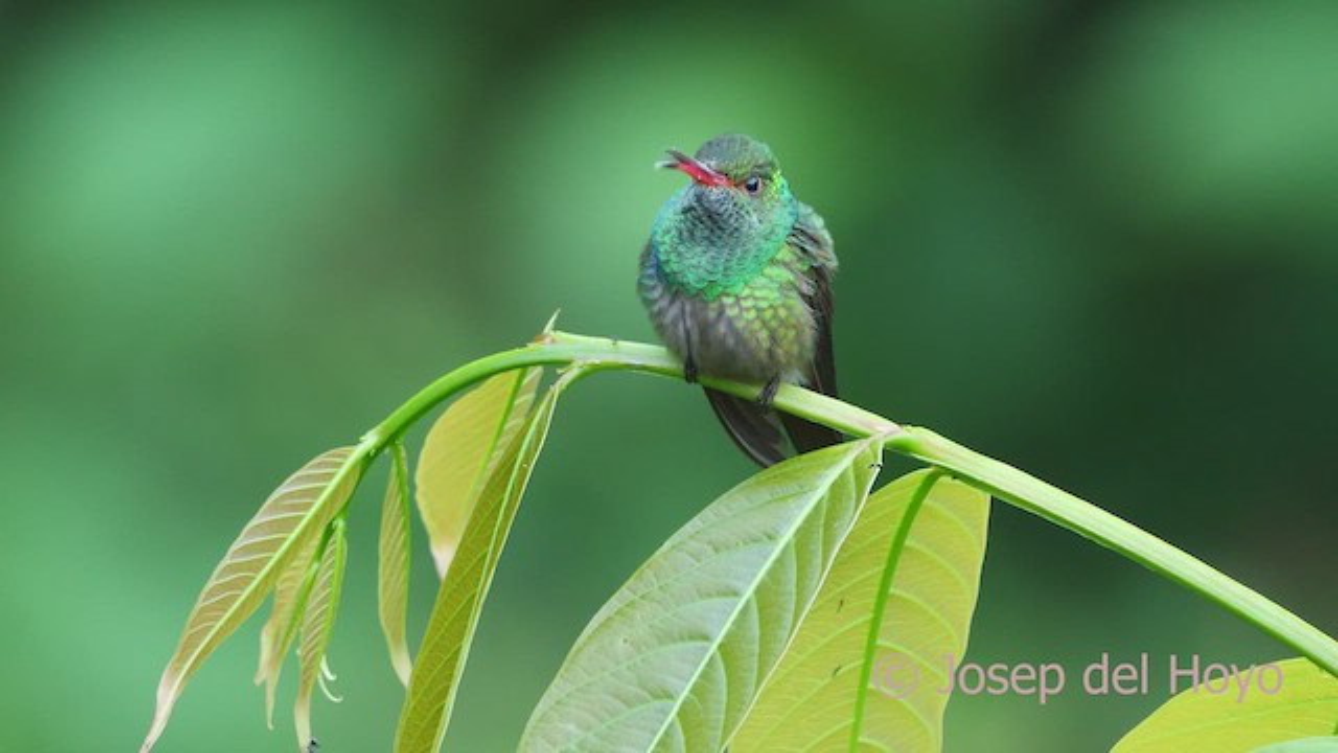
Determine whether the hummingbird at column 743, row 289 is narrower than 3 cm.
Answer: Nope
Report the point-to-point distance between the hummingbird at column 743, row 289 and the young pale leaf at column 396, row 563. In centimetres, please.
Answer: 12.9
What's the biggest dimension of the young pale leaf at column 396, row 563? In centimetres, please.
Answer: 4.8
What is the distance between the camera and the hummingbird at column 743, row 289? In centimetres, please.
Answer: 60.1
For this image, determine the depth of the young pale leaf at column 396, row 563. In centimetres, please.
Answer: 51.1
